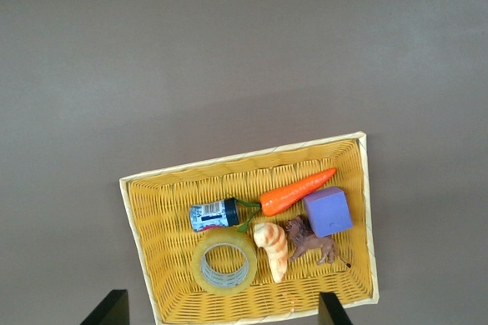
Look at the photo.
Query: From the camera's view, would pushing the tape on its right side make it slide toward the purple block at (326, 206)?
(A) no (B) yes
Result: (A) no
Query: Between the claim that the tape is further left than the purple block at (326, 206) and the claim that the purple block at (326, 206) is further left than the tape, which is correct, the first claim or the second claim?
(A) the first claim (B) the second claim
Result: (A) the first claim
